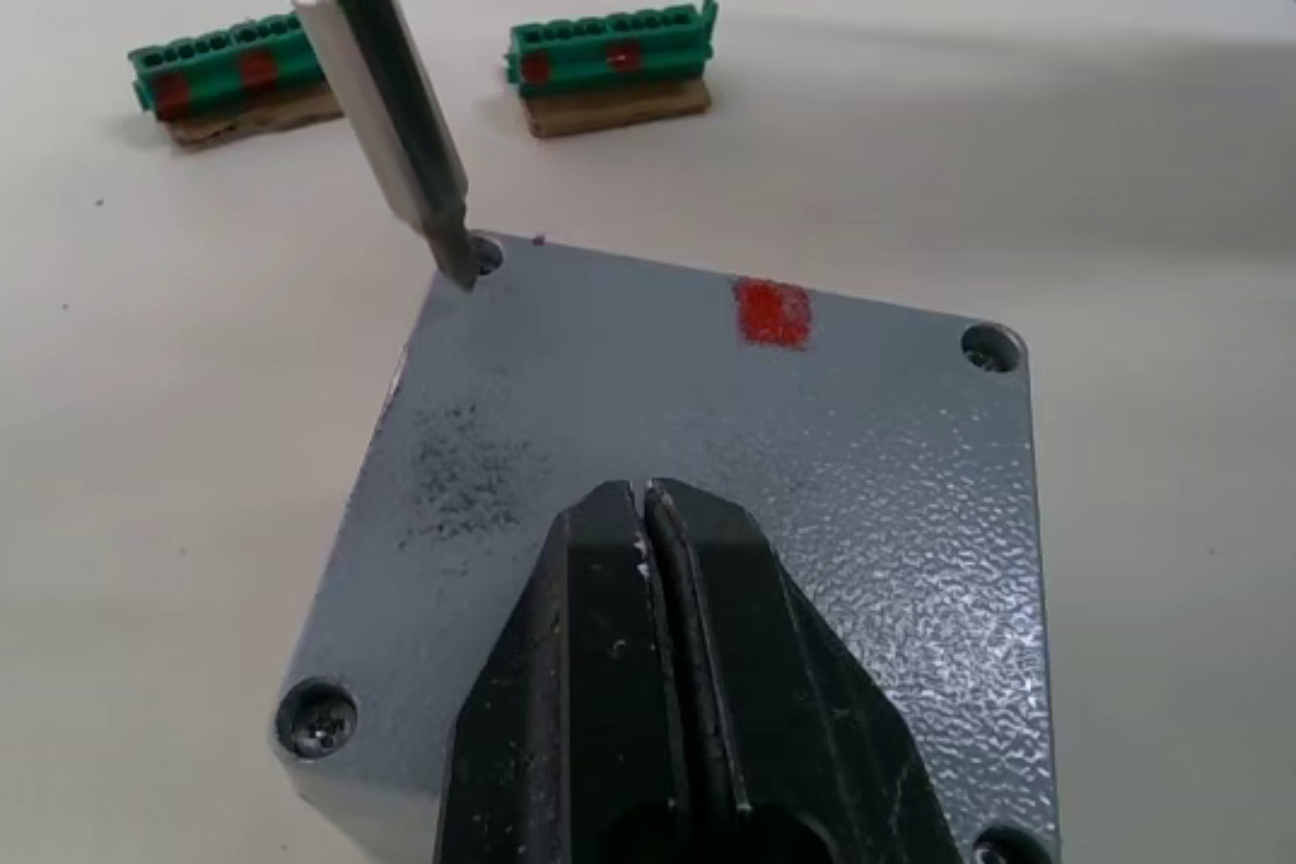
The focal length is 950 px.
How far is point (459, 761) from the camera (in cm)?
6.6
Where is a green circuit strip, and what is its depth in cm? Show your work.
Location: (652, 42)
Endpoints: (508, 65), (711, 35)
Apparent size = sqrt((711 - 508)^2 + (65 - 35)^2) = 205 px
True size ≈ 4.5 cm
Depth = focal length * true size / apparent size = 950 * 4.5 / 205 = 20.9 cm
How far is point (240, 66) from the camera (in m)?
0.196
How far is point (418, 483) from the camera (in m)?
0.102
